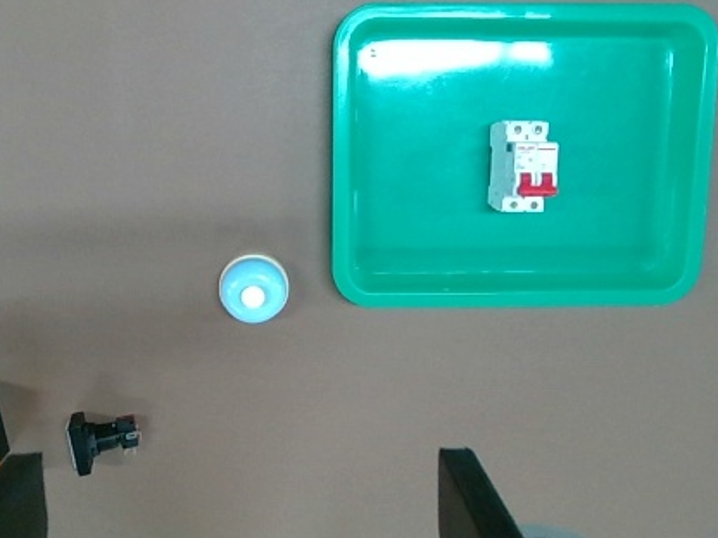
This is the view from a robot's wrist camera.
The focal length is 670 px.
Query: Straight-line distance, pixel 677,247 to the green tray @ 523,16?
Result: 10 in
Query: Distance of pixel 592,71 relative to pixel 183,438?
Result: 20 in
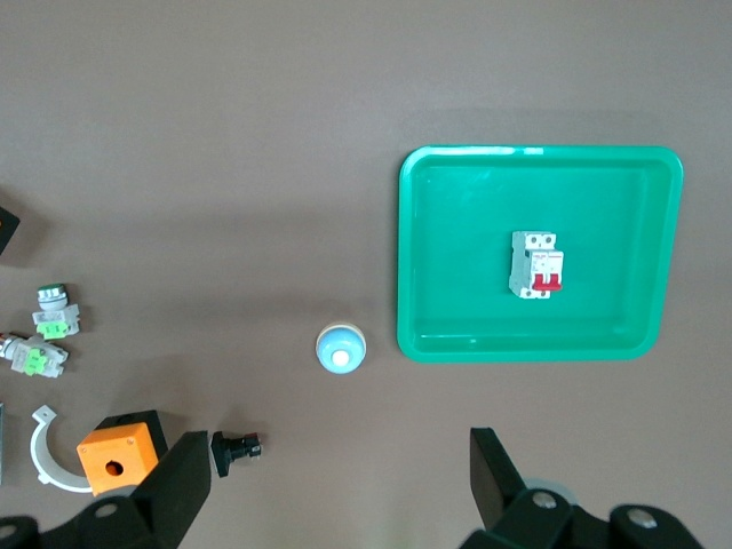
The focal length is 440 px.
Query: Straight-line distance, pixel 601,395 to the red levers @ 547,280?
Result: 9 in
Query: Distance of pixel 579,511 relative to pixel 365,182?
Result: 18 in
